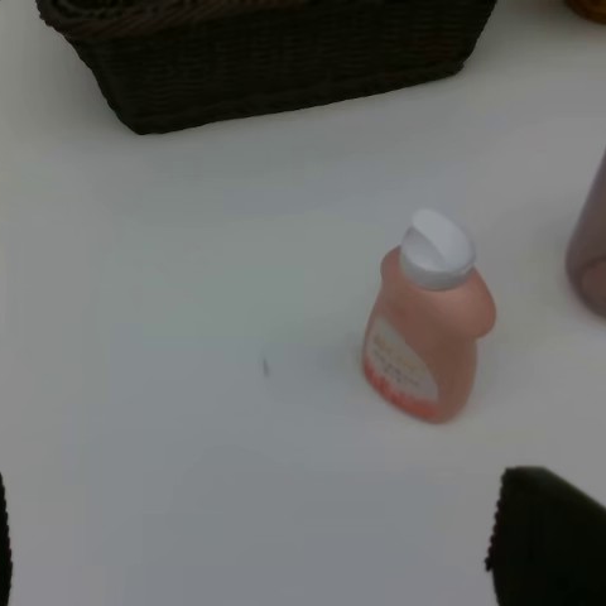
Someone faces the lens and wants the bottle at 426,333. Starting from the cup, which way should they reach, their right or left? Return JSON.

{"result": "right"}

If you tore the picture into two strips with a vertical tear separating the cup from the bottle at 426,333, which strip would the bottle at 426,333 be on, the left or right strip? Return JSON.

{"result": "left"}

